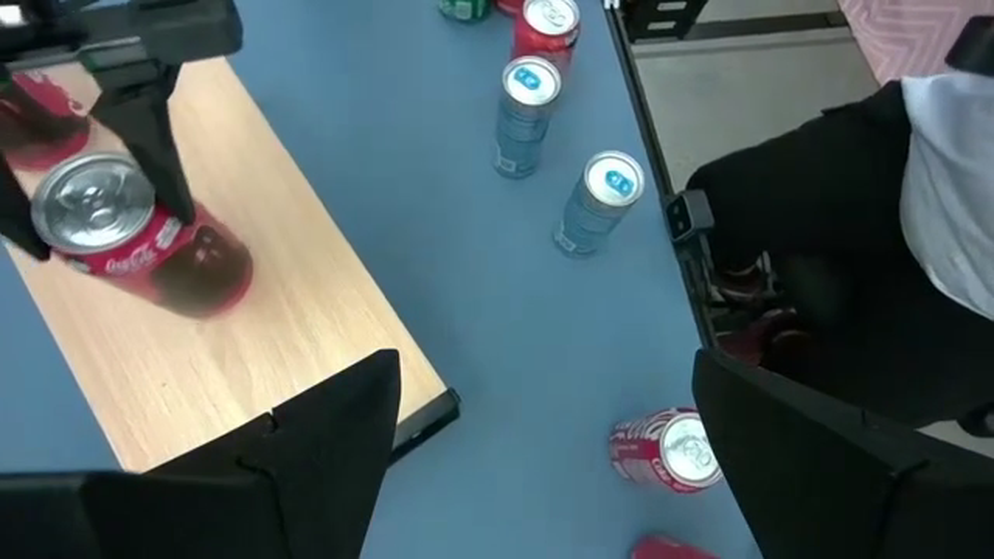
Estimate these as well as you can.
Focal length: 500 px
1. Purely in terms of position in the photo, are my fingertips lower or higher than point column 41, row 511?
The fingertips are higher in the photo.
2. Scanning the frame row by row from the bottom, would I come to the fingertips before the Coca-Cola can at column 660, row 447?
No.
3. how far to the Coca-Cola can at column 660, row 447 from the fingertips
The fingertips are 306 millimetres from the Coca-Cola can at column 660, row 447.
